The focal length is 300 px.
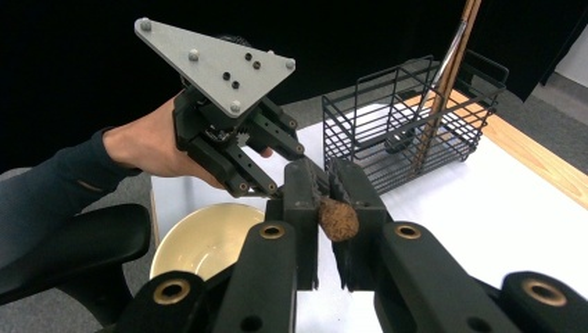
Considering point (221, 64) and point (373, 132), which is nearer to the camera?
point (221, 64)

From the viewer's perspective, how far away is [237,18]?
109.6 cm

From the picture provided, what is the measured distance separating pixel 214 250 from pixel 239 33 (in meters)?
1.025

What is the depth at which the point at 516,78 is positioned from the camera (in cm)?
125.0

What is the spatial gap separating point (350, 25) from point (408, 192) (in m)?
1.059

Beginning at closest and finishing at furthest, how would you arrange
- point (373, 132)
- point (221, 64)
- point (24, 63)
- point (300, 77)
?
point (221, 64), point (373, 132), point (24, 63), point (300, 77)

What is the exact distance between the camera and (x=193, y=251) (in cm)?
29.0

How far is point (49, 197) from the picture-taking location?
273 millimetres

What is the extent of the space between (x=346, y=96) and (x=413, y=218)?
17.6 cm

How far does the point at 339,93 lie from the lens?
4.882 ft

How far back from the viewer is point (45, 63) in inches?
35.59

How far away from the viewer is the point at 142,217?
427 millimetres

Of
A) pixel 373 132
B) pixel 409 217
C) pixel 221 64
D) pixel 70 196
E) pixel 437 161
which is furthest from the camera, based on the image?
pixel 373 132

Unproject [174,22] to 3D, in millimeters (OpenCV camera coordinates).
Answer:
(-408, -490, 1027)

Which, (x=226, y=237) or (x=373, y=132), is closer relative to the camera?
(x=226, y=237)

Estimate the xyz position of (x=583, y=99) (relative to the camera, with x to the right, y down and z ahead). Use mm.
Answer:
(1409, -323, 1456)

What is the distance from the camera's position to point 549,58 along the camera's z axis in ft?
3.655

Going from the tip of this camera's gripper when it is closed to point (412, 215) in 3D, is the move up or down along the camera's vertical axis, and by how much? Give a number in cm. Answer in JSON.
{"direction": "down", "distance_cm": 5.7}

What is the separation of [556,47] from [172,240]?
1427 mm

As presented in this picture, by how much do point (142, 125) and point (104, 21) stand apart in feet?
2.947

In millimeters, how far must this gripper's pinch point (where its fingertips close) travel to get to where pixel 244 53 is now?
115

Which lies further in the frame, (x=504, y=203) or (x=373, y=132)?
(x=373, y=132)

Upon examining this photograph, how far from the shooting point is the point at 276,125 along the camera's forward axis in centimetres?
25.2

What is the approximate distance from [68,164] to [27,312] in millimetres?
1150

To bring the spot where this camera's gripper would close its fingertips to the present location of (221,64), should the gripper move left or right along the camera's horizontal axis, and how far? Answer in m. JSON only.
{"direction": "left", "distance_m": 0.052}

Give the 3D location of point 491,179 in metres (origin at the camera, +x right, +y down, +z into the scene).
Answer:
(0.274, 0.019, 0.413)

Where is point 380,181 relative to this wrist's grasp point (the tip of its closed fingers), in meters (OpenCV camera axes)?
(0.114, 0.015, 0.311)
